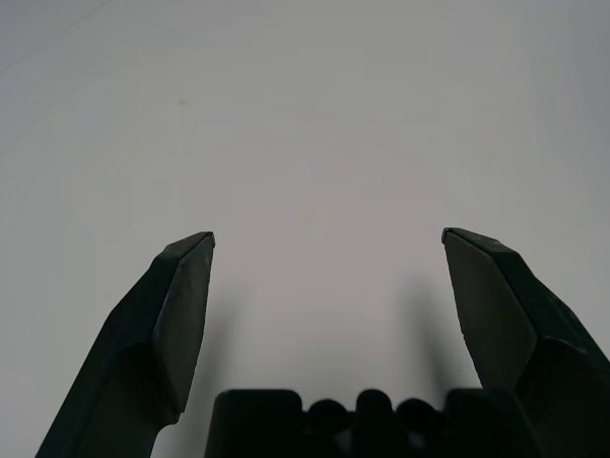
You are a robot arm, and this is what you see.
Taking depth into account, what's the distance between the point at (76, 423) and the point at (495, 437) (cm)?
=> Approx. 6.3 centimetres
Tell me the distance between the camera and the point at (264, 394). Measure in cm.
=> Approx. 6.5 centimetres
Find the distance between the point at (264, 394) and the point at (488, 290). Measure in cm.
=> Approx. 6.2 centimetres
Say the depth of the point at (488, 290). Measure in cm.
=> Approx. 9.8 centimetres
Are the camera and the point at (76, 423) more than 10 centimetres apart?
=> Nope
